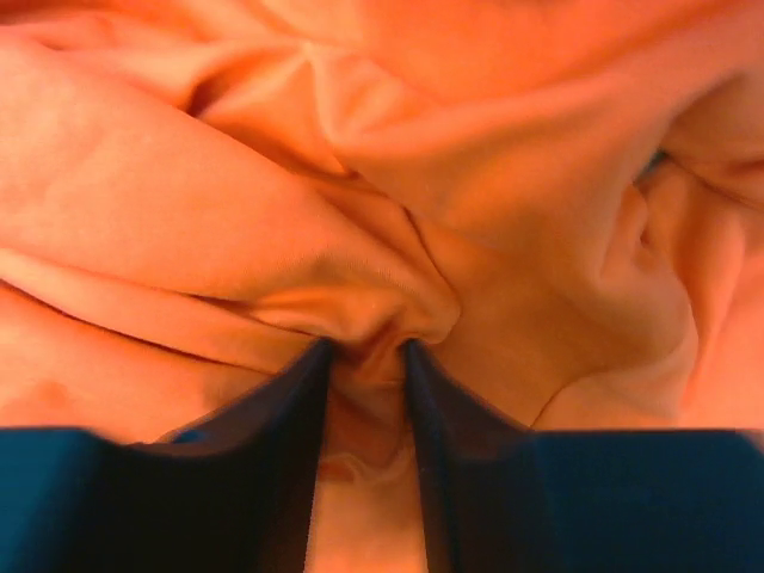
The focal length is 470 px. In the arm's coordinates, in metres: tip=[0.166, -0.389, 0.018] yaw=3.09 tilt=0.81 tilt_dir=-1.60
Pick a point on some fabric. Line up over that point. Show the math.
Fabric: at (242, 179)
Where the gripper would land: (367, 344)
Error right in the image ≈ -0.029 m
Error up in the image ≈ 0.048 m
Image right, in the arm's axes = (cos(yaw), sin(yaw)) = (cos(3.09), sin(3.09)) = (-0.999, 0.052)
Image up, in the arm's axes = (-sin(yaw), cos(yaw)) = (-0.052, -0.999)
Move = error right * image right + error up * image up = -0.029 * (-0.999, 0.052) + 0.048 * (-0.052, -0.999) = (0.026, -0.049) m
New position = tip + move = (0.166, -0.389) + (0.026, -0.049) = (0.192, -0.438) m
Length of the move = sqrt(0.026^2 + (-0.049)^2) = 0.055 m
Lined up to begin with (within 0.02 m)? 0.055 >= 0.02, so no
